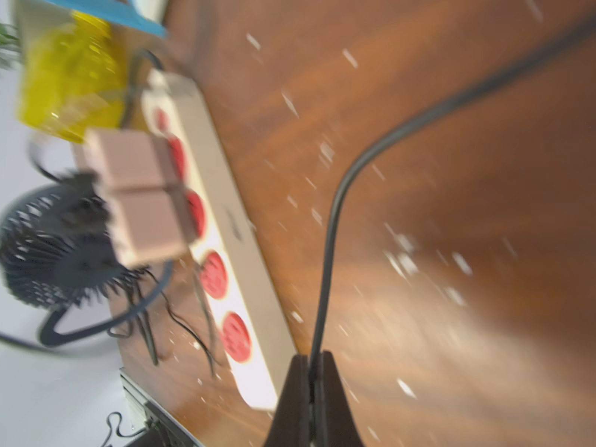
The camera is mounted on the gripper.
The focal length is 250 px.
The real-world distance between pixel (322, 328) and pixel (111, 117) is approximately 36.1 cm.
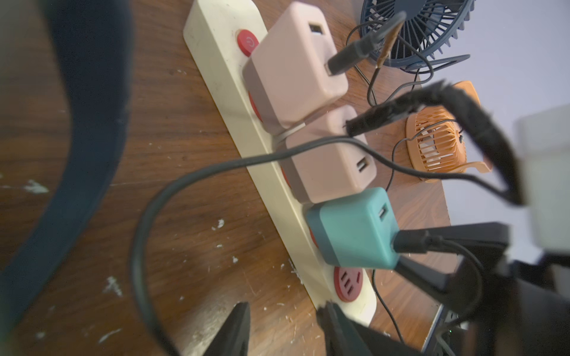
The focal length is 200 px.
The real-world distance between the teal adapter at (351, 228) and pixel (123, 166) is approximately 13.5 cm.
